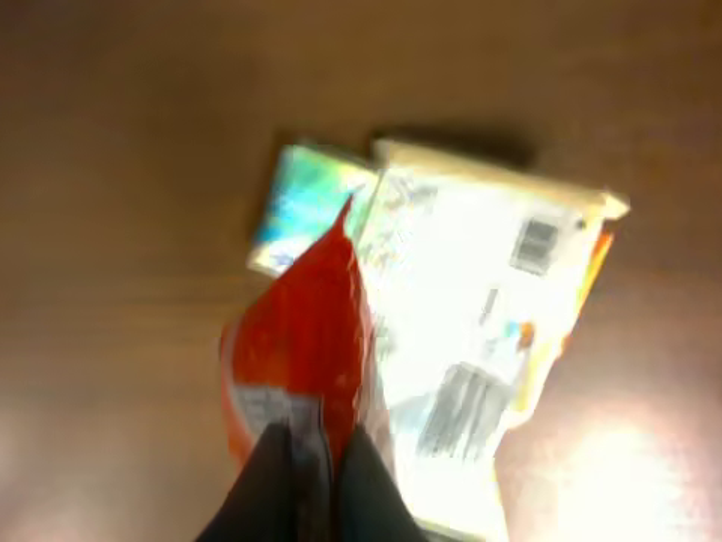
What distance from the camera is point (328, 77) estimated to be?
0.303 meters

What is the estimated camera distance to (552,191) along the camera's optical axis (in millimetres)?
246

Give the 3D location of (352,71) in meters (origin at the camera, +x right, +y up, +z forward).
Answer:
(-0.006, 0.124, 0.302)

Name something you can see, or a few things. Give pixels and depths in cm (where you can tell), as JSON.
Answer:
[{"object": "red packet", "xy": [298, 369]}, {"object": "printed barcode", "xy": [533, 240], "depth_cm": 24.7}]

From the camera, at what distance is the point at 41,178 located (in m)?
0.320

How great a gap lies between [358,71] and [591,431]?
0.871 ft

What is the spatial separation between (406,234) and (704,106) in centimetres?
18.5

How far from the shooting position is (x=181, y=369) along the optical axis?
1.077 feet

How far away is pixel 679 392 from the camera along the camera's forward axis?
0.311 m

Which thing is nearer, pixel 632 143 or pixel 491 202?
pixel 491 202

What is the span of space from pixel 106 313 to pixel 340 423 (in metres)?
0.298

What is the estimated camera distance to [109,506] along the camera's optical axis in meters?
0.343

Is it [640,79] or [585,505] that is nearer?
[640,79]

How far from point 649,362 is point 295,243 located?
22.4 cm

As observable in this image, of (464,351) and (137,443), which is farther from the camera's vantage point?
(137,443)

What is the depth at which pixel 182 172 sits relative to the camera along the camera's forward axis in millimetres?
314

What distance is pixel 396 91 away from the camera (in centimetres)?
30.2

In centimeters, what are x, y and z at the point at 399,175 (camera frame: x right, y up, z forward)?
(2.1, 5.4, 27.6)
